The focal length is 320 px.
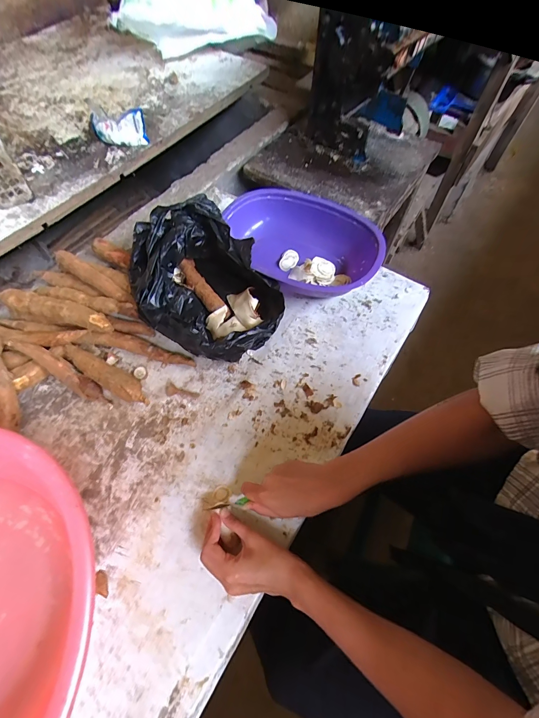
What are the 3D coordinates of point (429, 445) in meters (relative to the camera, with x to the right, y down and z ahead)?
(0.168, 0.091, 0.335)

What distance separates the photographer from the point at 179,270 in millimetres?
614

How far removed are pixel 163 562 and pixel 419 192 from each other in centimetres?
127.9

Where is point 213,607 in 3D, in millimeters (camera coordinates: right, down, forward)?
(-67, 300, 384)

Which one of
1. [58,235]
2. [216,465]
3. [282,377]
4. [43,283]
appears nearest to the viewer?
[216,465]

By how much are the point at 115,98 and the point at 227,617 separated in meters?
1.21

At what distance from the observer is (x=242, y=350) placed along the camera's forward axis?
0.48m

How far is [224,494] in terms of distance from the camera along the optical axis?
17.35 inches

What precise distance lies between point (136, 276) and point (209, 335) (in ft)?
0.54

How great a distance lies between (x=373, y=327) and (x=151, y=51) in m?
1.11

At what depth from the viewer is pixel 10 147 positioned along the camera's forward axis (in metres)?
0.77

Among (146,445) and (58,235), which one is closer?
(146,445)

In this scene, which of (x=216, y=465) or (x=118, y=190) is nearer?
(x=216, y=465)

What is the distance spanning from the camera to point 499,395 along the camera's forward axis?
290 millimetres

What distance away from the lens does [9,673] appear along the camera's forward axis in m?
0.34

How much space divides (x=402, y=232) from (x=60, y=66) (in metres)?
1.17

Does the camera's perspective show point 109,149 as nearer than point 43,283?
No

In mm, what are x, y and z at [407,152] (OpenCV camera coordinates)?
(344, -515, 795)

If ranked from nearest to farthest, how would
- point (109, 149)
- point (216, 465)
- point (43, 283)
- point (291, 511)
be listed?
point (291, 511)
point (216, 465)
point (43, 283)
point (109, 149)

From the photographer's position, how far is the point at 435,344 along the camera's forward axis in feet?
4.74

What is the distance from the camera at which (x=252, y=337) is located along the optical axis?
48.2 cm

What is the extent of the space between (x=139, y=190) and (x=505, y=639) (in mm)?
1817

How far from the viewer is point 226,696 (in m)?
0.73
